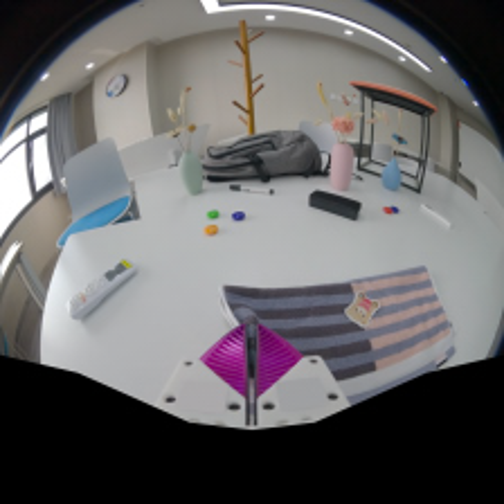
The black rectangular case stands 34 mm high.
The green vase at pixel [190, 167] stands 131 mm high.
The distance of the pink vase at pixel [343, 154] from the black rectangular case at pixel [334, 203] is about 212 mm.
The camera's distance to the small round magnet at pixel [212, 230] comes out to 398 mm.
